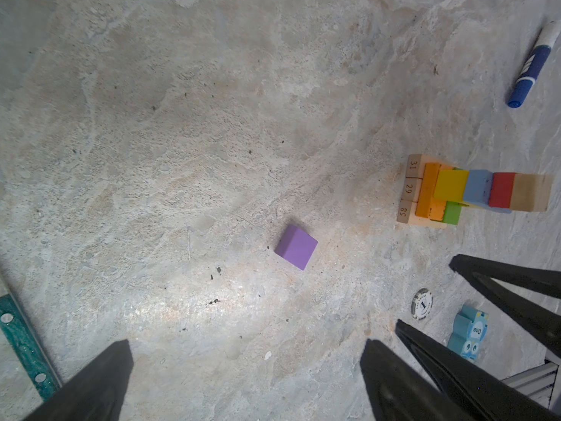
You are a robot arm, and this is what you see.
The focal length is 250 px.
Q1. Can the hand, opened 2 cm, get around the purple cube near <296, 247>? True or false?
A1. false

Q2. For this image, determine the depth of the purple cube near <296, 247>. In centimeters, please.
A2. roughly 23.4 cm

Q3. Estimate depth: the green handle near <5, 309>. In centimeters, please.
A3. roughly 15.8 cm

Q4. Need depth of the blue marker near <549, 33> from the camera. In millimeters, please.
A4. roughly 356 mm

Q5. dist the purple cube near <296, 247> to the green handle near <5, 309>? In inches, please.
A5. roughly 8.3 in

